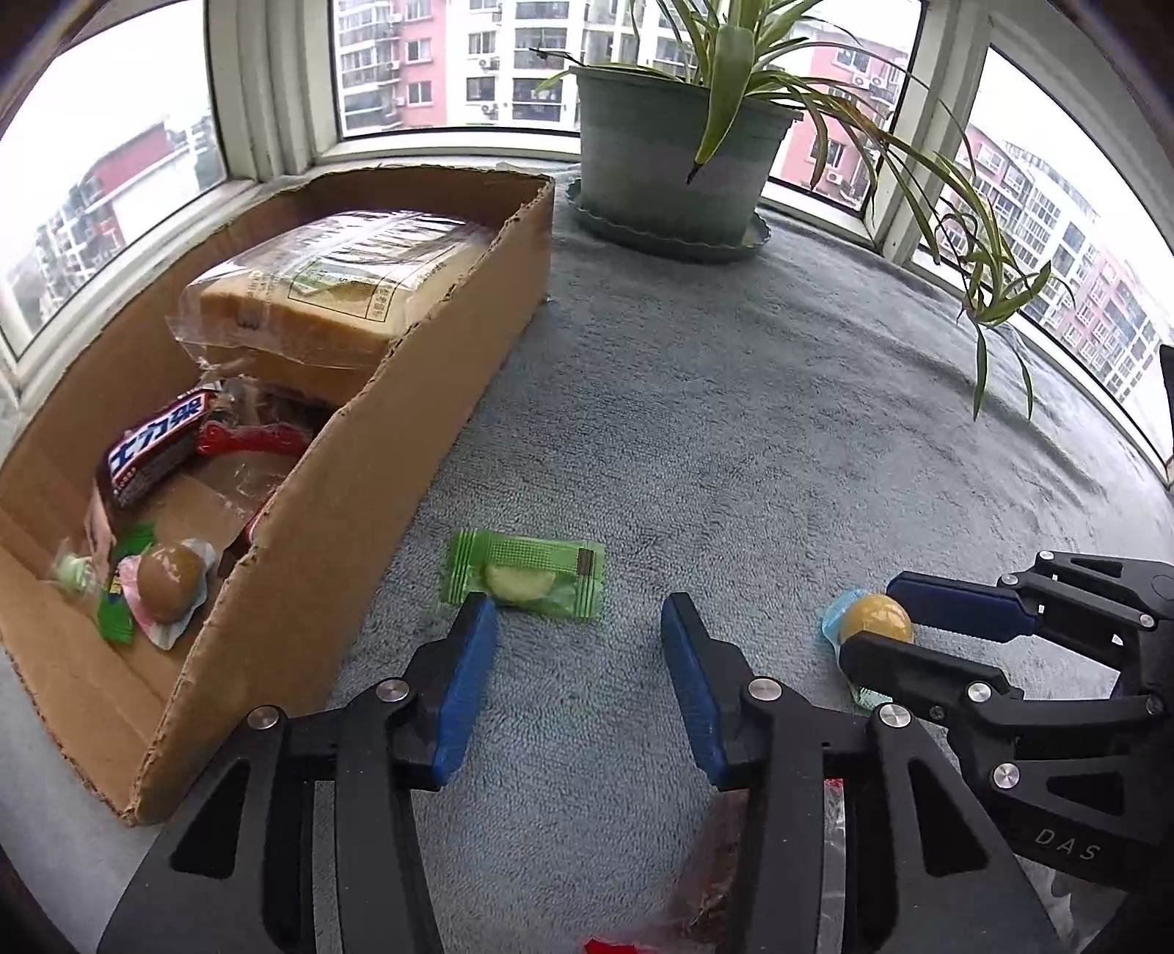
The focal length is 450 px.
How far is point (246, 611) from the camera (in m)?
0.062
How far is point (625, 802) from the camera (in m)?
0.096
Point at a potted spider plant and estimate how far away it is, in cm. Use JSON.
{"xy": [679, 153], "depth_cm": 19.4}
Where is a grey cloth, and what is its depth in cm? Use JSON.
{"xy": [764, 439], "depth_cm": 17.0}
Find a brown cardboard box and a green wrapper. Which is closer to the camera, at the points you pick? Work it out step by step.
Brown cardboard box: pixel (373, 448), depth: about 9.5 cm
Green wrapper: pixel (548, 577), depth: about 12.9 cm
Depths: 9.5 < 12.9
Closer: brown cardboard box
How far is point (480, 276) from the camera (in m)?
0.117
